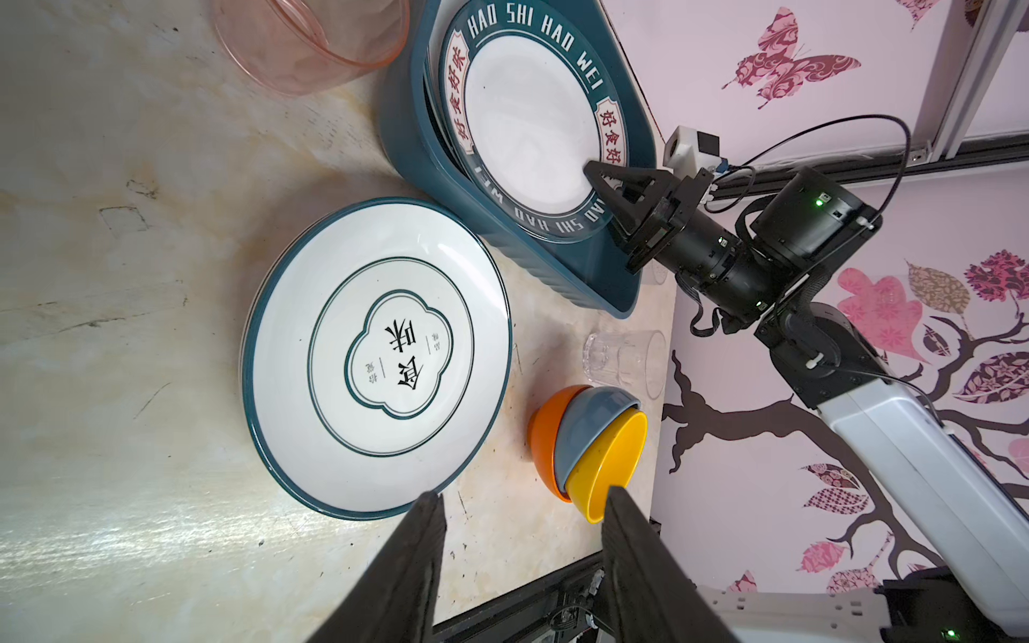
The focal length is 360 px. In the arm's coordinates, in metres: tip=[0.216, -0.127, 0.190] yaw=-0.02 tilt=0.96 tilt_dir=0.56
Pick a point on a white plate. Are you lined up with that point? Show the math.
White plate: at (378, 357)
Spot straight below the gripper: (284, 406)
Offset right in the picture ≈ 0.062 m
Offset up in the picture ≈ 0.019 m
Picture right, in the arm's axes = (cos(yaw), sin(yaw)) = (cos(-0.02), sin(-0.02)) = (1.000, -0.020)
Picture up, in the arm's axes = (-sin(yaw), cos(yaw)) = (0.020, 1.000)
Move = offset right * picture right + offset up * picture up = 0.062 * (1.000, -0.020) + 0.019 * (0.020, 1.000) = (0.062, 0.018) m
Target = tip + move = (0.216, -0.127) + (0.062, 0.018) = (0.278, -0.109) m
Distance to move = sqrt(0.062^2 + 0.018^2) = 0.065 m
Lined up (within 0.02 m)? 0.065 >= 0.02, so no
